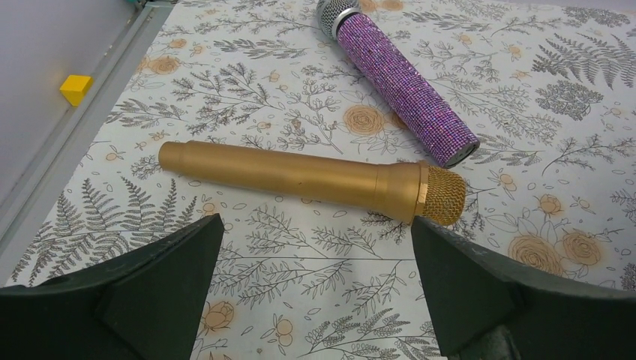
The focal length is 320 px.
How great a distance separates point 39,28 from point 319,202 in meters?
0.343

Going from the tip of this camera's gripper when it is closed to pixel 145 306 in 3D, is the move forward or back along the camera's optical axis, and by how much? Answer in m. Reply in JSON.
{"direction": "back", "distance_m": 0.065}

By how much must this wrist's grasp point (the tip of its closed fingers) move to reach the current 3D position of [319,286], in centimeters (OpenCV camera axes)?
(0.2, 5.4, 7.7)

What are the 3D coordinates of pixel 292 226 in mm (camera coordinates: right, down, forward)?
(-21, 33, 250)

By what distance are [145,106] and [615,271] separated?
42.1cm

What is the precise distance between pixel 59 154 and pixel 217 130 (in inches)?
5.85

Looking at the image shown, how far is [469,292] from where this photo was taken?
0.091 meters

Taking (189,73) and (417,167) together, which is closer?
(417,167)

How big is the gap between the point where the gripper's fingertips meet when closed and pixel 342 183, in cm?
8.9

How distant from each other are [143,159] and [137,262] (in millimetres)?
222

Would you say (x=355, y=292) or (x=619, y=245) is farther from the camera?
(x=619, y=245)

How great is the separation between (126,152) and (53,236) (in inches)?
3.35

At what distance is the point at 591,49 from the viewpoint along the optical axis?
38.0cm

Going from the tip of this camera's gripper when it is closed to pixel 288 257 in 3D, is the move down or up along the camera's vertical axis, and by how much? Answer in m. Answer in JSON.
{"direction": "down", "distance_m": 0.036}

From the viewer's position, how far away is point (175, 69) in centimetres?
34.2

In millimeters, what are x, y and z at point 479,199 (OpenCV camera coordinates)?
(133, 14, 266)

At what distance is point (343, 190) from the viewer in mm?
236

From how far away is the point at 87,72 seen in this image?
0.394 meters

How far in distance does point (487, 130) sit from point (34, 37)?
462 mm

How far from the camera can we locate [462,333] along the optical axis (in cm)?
9.6

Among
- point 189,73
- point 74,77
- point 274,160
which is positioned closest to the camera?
point 274,160

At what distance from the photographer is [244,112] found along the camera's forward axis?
12.26 inches

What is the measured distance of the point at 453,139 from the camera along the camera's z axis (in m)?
0.257

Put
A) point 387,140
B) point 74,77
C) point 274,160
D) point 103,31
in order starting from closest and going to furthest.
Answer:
point 274,160
point 387,140
point 74,77
point 103,31

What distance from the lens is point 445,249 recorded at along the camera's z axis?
0.358 feet

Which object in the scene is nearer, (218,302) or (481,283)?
(481,283)

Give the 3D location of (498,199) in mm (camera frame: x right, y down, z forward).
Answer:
(149, 14, 267)
